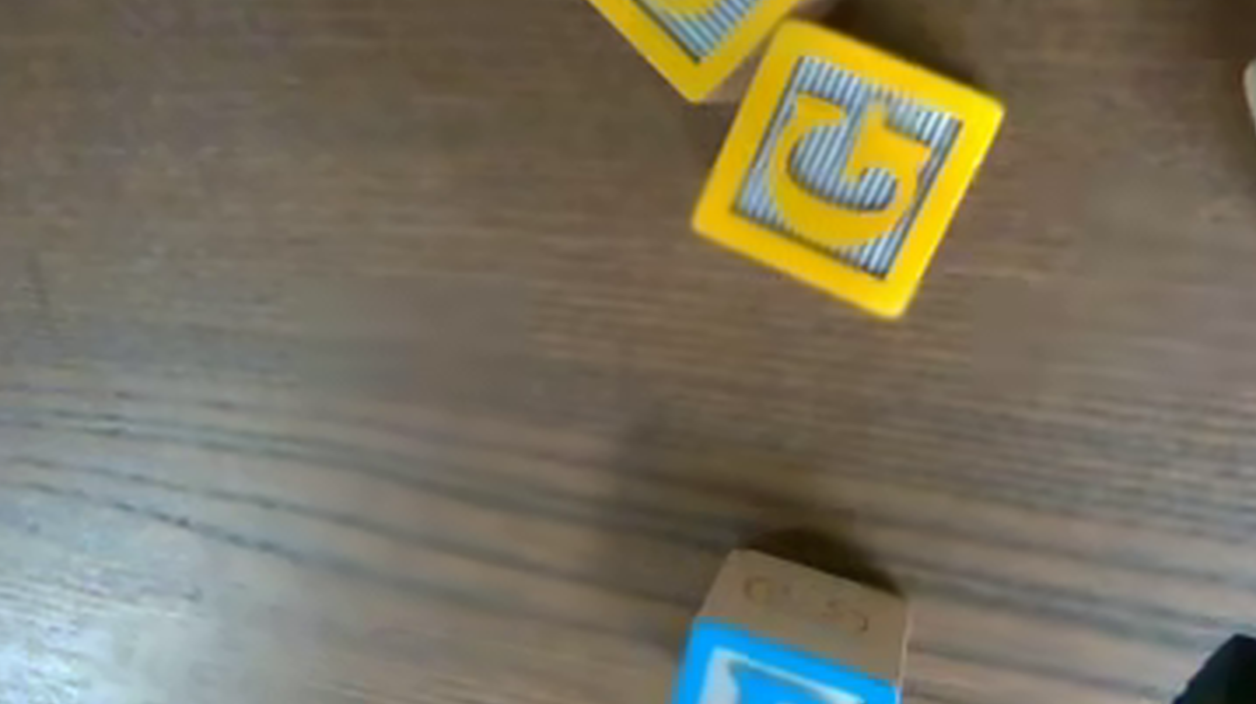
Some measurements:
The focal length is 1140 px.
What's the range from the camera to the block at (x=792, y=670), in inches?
6.4in
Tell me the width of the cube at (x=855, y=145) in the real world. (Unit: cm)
3.0cm
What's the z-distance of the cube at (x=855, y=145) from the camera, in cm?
14.5cm
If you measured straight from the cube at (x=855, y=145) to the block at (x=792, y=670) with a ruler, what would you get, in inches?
2.9in
